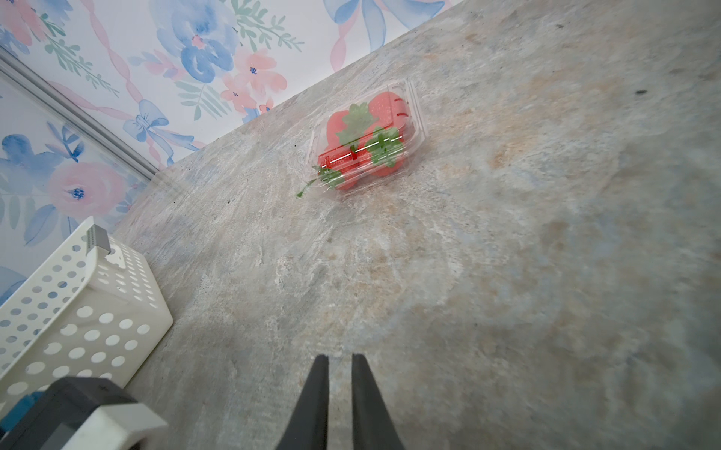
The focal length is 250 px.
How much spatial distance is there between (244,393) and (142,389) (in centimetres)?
12.4

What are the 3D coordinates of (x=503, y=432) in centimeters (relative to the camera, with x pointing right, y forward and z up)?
(6.5, 10.3, -7.9)

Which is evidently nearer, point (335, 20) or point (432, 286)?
point (432, 286)

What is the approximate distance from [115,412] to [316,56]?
0.491m

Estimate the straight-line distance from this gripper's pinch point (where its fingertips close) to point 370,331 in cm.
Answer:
6.0

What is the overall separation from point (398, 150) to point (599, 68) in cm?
14.8

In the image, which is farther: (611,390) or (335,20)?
(335,20)

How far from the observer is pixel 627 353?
0.322 ft

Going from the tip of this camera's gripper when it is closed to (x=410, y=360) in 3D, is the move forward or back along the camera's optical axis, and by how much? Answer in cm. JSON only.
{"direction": "forward", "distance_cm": 3.8}

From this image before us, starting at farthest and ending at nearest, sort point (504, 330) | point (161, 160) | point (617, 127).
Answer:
point (161, 160) → point (617, 127) → point (504, 330)

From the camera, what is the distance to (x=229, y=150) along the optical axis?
0.470 meters

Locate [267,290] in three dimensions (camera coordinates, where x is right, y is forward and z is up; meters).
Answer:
(-0.065, 0.216, -0.052)

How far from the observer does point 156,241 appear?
1.305 ft

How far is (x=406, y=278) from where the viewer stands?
160 millimetres

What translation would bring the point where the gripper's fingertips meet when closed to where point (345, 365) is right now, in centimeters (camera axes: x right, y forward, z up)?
(0.0, 5.4, -2.6)

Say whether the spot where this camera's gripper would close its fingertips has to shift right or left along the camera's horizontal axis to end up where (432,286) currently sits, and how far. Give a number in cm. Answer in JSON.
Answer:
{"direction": "right", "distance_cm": 5.1}

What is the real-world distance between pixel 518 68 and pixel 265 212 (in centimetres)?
27.3

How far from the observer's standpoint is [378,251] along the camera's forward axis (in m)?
0.183

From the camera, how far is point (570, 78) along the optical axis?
0.601 feet

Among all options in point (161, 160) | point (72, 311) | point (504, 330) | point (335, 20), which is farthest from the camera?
point (161, 160)

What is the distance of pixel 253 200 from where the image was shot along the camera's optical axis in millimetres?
318

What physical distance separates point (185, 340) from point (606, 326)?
28.8cm

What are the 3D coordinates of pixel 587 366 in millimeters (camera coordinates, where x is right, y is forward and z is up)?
(98, 102, -53)

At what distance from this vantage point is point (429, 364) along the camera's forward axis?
0.420 feet

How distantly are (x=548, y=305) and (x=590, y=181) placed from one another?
2.89 inches

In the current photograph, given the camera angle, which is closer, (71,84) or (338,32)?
(338,32)

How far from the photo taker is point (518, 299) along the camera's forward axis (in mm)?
125
